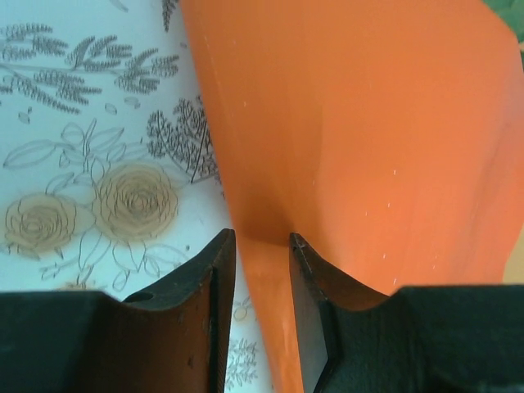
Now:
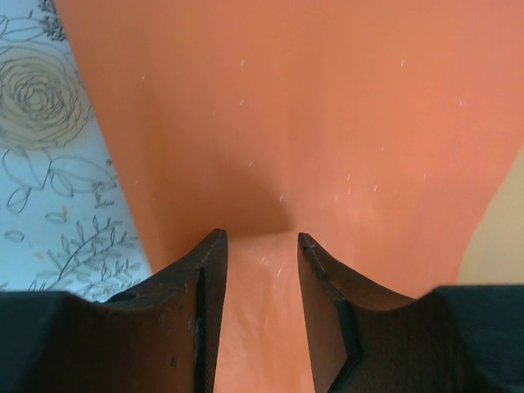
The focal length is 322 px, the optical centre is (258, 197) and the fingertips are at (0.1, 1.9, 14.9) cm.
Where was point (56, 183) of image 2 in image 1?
[148, 267]
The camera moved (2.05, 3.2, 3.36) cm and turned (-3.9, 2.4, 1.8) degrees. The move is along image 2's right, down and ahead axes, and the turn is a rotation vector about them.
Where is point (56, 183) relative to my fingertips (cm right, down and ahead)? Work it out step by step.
In image 1: (148, 267)
Lens distortion: small
Without the rotation = (148, 267) rotated by (3.9, -2.4, -1.8) degrees = (136, 249)
Shift in x = 136 - 56 = 80 px
Pixels from centre = 136 - 258 = -122 px
Depth = (focal length * move right - pixels from centre * move ahead) / shift = (322 * 2.05 - (-122) * 3.36) / 80 = (660.1 - (-409.92)) / 80 = 1070.02 / 80 = 13.4 cm
Right of the camera = (x - centre x) * depth / focal length = (56 - 258) * 13.4 / 322 = -8.4 cm
Down from the camera = (y - centre y) * depth / focal length = (183 - 197) * 13.4 / 322 = -0.6 cm
Offset = (right, down, depth) - fingertips = (-8.4, -0.6, 13.4) - (0.1, 1.9, 14.9) = (-8.5, -2.5, -1.5) cm
Between the fingers? no
